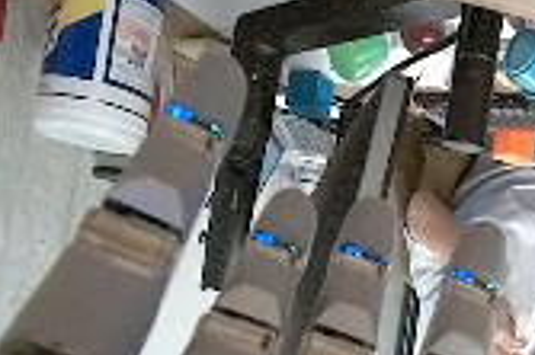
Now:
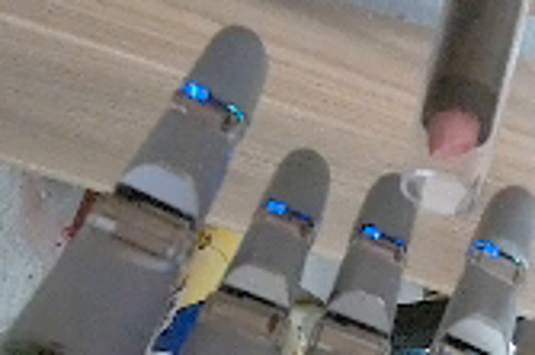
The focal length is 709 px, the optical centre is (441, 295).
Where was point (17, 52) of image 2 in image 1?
out of view
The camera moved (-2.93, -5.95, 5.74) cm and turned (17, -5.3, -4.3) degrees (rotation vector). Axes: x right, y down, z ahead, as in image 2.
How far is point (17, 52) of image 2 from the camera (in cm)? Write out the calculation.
Same point in image 1: out of view, so can't triangulate
Depth ≈ 30.8 cm
